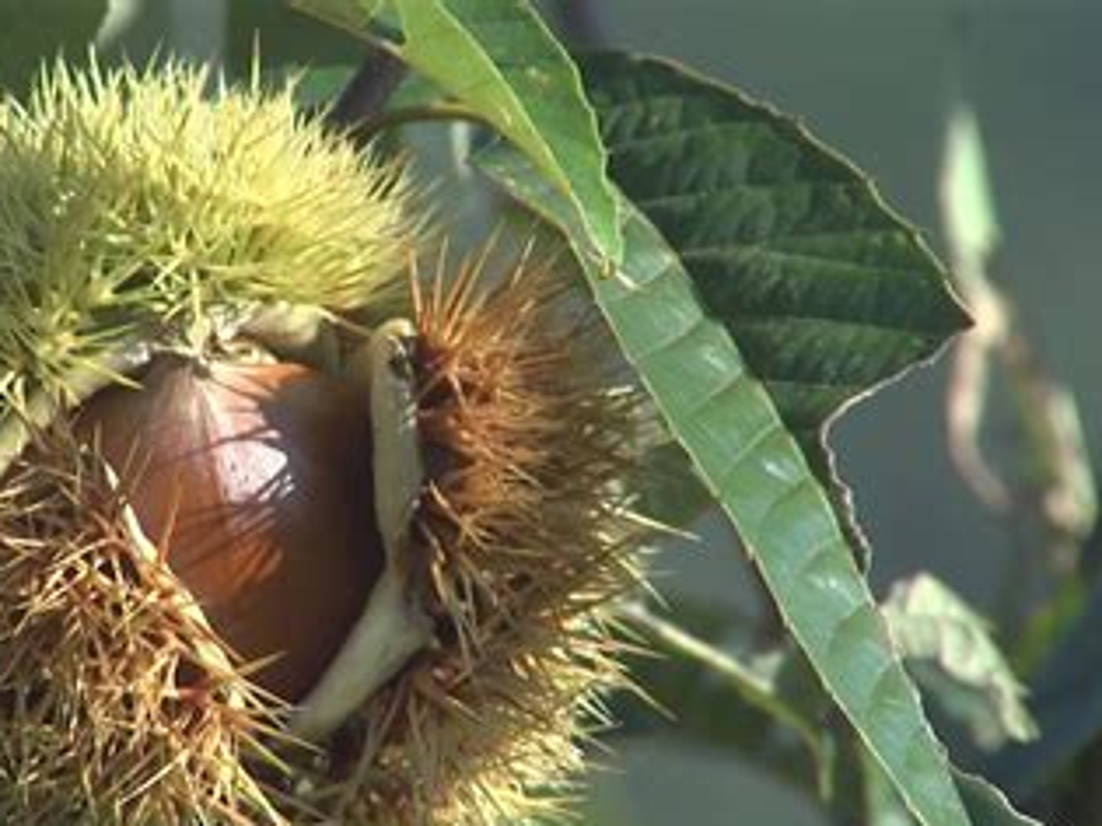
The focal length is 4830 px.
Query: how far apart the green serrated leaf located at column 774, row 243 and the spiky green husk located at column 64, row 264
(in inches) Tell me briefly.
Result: Roughly 2.9 inches in a straight line.
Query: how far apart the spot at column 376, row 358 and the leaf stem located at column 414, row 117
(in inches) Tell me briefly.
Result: Roughly 1.5 inches in a straight line.
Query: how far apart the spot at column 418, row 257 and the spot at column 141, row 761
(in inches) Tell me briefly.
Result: Roughly 2.5 inches in a straight line.
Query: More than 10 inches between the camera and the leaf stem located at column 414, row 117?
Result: Yes.
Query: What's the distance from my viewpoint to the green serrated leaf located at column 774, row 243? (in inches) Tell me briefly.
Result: That's 19.5 inches.
